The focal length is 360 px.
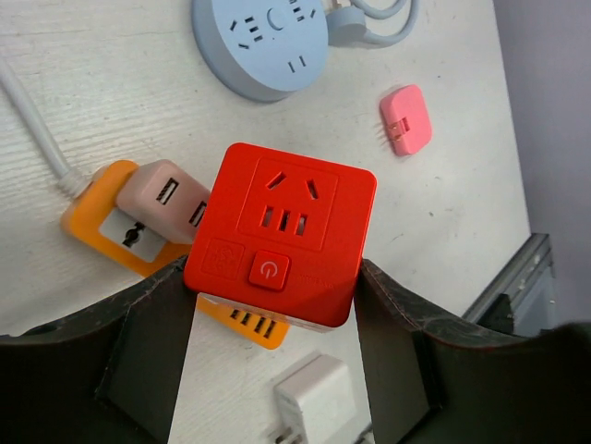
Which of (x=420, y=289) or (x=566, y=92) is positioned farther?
(x=566, y=92)

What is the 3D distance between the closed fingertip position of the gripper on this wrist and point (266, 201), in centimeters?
3.1

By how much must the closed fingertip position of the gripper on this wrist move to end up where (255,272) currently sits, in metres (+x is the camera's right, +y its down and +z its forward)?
(-0.006, -0.001, -0.027)

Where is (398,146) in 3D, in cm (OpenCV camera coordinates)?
(11.4, -8.2, 37.5)

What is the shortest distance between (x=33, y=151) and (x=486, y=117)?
538 mm

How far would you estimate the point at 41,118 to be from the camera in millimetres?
194

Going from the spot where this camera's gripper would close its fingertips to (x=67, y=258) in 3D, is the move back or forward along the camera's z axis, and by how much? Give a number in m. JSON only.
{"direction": "forward", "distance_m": 0.054}

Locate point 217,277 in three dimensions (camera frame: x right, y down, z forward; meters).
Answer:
(-0.024, 0.018, 0.124)

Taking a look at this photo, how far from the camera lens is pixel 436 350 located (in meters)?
0.063

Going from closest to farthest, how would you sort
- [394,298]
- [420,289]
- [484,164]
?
[394,298]
[420,289]
[484,164]

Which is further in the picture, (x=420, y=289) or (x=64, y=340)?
(x=420, y=289)

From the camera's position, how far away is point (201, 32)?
23.9cm

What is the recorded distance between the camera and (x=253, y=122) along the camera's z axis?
0.907 ft

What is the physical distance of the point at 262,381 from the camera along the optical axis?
0.939 feet

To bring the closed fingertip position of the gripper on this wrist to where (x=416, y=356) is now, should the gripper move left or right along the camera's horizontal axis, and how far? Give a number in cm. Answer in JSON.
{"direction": "right", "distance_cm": 3.1}

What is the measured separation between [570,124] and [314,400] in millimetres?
584

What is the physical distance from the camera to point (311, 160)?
13.7 cm

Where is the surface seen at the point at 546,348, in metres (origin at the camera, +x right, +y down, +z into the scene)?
(0.029, 0.014, 0.040)

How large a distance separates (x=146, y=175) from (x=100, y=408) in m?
0.109

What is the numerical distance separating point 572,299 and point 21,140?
0.853m

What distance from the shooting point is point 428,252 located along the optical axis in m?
0.427

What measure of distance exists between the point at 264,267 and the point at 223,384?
0.180 meters

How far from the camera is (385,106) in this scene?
361 mm

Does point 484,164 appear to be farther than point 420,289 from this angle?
Yes

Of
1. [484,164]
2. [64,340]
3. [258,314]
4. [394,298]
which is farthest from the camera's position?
[484,164]

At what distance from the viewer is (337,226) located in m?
0.128

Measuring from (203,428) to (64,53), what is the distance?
25.5 centimetres
